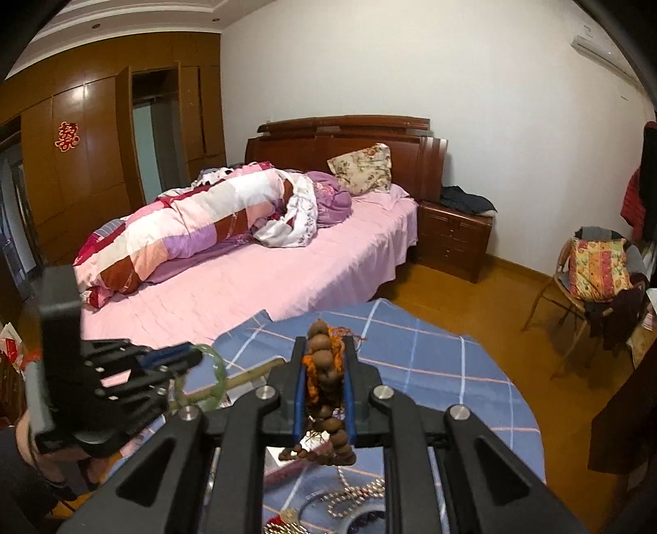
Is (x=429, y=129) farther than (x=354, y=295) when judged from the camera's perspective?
Yes

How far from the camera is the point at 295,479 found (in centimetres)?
23.4

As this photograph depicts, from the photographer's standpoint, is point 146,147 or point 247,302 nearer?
point 247,302

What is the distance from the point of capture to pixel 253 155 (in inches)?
93.18

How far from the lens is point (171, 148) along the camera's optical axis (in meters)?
2.35

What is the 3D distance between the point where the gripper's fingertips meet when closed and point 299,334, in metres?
0.31

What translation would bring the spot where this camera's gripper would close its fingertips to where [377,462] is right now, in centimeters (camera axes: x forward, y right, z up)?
(11.9, 7.0, -18.9)

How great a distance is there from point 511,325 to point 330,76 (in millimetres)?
2385

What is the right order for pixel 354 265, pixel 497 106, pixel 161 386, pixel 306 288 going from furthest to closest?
pixel 497 106
pixel 354 265
pixel 306 288
pixel 161 386

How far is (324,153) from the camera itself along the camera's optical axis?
1.91 meters

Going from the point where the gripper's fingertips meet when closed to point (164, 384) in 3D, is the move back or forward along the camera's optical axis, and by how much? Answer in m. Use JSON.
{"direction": "forward", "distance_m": 0.025}

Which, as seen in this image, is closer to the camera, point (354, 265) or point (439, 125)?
point (354, 265)

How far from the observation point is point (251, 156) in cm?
239.3

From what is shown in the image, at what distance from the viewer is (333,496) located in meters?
0.21

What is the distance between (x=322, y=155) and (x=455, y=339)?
1924mm

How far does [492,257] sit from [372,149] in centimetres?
127.7

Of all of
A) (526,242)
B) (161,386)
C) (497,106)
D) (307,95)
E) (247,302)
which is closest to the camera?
(161,386)

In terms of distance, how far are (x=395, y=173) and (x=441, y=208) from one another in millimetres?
420

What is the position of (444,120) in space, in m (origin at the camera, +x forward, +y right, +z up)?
(1.427, 0.917, 1.189)

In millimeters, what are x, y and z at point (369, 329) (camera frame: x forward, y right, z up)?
(435, 86, -86)

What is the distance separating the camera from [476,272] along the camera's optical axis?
58.69 inches

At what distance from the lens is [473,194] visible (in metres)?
1.53

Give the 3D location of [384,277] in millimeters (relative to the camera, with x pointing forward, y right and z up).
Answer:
(1271, 329, 17)

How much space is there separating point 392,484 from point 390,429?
20mm

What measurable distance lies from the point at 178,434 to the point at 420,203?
1788mm

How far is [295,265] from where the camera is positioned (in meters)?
0.94

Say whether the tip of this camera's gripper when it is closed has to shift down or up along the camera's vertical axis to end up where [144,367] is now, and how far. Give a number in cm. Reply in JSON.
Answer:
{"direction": "down", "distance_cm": 3.6}
